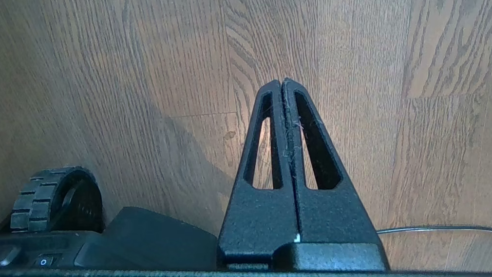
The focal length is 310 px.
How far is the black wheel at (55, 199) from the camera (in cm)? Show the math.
True size ≈ 12.1 cm
Edges: (16, 199), (100, 199)
Size in pixels = 100 - 16 = 84 px
Depth = focal length * true size / size in pixels = 310 * 12.1 / 84 = 44.7 cm
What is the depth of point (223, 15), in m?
0.428
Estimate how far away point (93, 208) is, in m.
0.516
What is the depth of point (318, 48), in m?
0.441
